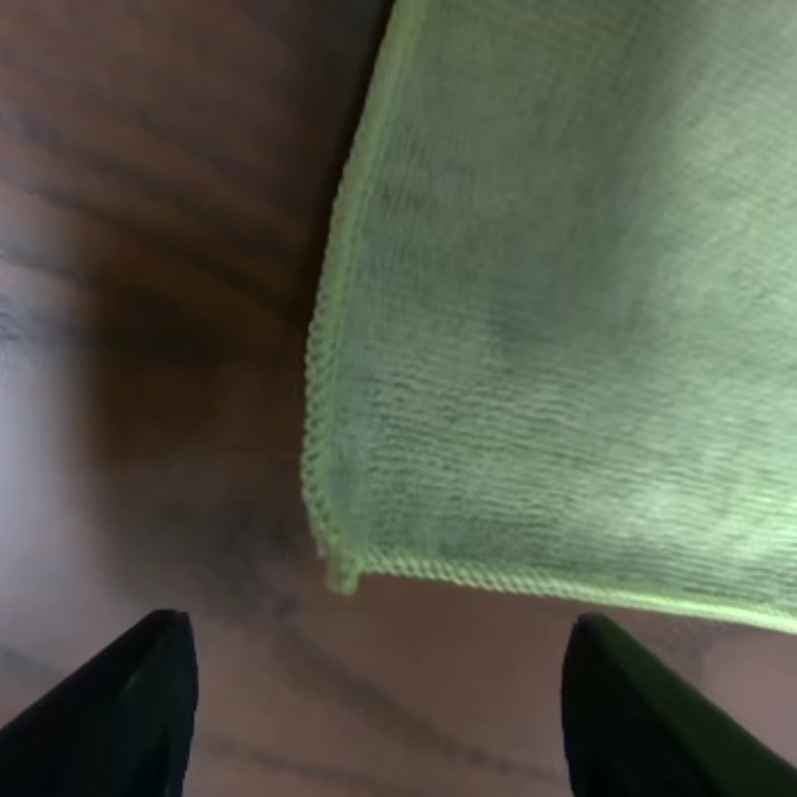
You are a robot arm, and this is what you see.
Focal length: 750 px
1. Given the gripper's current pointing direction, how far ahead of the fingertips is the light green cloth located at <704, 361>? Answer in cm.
6.7
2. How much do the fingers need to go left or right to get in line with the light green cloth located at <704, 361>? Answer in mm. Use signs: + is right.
+68
